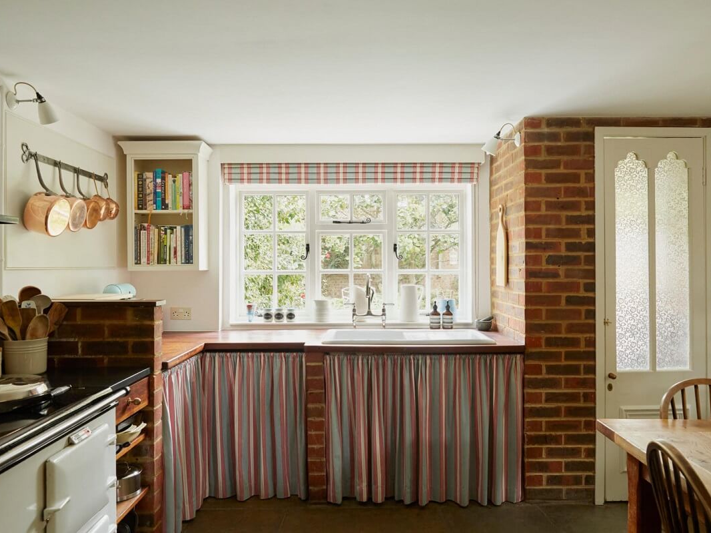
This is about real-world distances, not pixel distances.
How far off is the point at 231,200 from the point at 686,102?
9.57 ft

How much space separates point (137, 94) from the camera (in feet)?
7.86

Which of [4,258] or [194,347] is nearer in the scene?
[4,258]

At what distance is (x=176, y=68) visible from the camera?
208cm

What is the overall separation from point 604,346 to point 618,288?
1.14 ft

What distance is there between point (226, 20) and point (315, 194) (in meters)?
1.95

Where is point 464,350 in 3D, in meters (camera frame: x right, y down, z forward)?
(0.63, 0.48, 2.69)

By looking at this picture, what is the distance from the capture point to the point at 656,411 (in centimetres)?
272

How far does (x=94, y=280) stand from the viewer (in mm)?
2931

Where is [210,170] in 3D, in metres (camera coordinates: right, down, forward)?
(-1.06, -0.70, 3.40)

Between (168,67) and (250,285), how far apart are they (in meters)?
1.85

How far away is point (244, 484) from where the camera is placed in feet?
9.02

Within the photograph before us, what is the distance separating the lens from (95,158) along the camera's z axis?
9.66ft

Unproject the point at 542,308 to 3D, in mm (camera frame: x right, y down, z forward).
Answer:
(1090, 242, 2696)

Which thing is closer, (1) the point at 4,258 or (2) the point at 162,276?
(1) the point at 4,258

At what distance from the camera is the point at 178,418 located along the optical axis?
8.01 feet

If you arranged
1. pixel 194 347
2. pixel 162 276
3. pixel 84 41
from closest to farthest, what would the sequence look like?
pixel 84 41, pixel 194 347, pixel 162 276

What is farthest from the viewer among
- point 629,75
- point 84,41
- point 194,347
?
point 194,347

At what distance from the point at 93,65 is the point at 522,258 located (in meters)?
2.41

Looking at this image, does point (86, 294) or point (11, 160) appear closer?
point (11, 160)

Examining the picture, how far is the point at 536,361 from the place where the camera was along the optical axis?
2.70 meters

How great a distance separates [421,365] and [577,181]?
4.61ft

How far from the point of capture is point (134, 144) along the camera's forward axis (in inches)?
124
